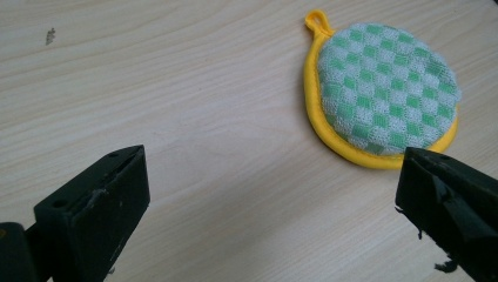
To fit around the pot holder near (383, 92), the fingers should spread eleven centimetres.
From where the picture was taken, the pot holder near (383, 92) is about eighteen centimetres away.
